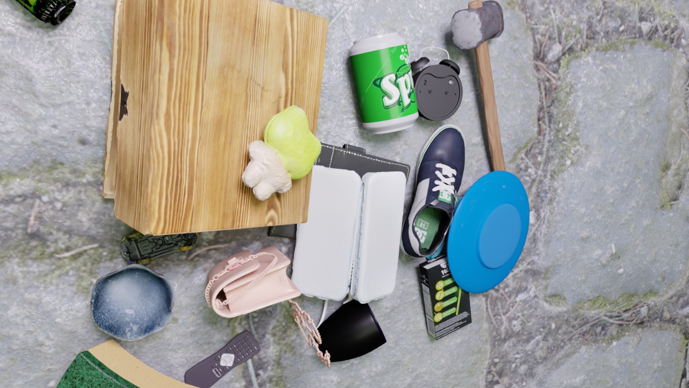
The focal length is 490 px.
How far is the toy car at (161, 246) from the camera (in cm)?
70.9
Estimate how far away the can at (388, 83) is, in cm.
75.4
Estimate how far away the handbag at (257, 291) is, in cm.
69.3
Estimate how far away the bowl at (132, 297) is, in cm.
69.8
